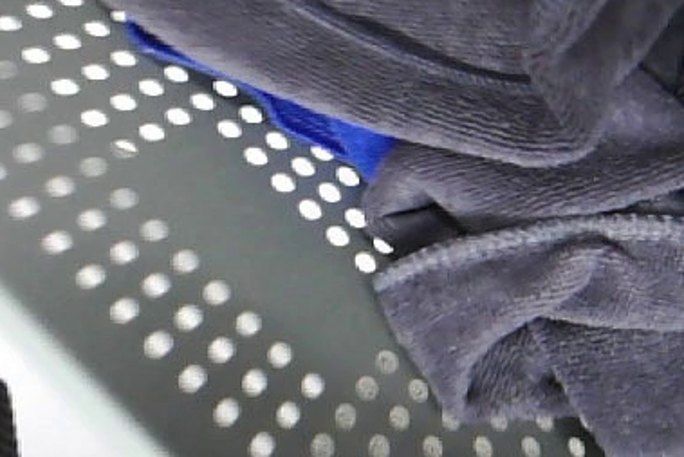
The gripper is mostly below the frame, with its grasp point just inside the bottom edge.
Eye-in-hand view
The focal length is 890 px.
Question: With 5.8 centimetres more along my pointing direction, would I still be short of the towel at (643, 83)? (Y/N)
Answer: Y

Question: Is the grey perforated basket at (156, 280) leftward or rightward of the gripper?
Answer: From what I can see, left.

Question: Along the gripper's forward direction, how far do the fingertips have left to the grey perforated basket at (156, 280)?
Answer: 7.9 centimetres or so.

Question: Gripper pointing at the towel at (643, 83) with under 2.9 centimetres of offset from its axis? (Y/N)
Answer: N

